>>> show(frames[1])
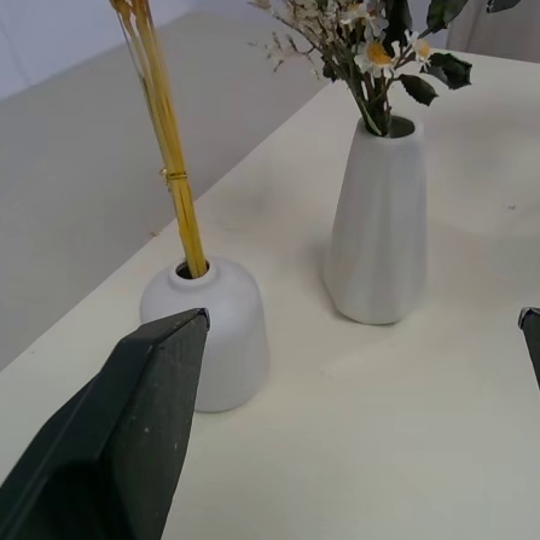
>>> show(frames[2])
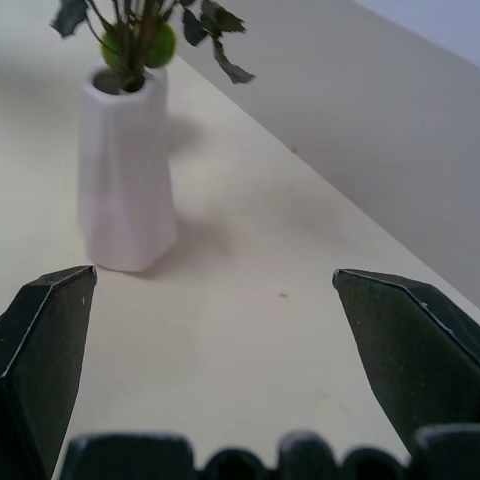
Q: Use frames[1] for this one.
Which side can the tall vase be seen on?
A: right
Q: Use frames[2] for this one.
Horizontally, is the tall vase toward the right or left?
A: left
